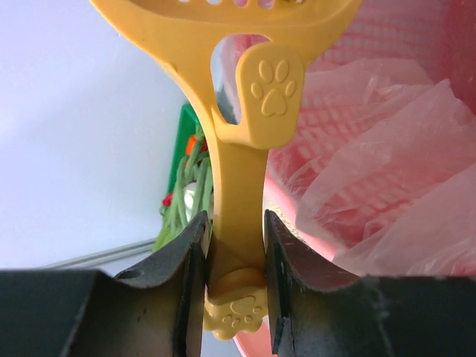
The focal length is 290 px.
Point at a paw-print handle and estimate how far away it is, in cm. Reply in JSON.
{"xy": [270, 68], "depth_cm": 8.6}
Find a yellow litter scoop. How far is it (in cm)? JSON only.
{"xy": [179, 33], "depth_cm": 8.8}
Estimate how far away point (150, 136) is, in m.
0.632
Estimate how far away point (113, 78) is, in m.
0.508
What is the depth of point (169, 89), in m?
0.575
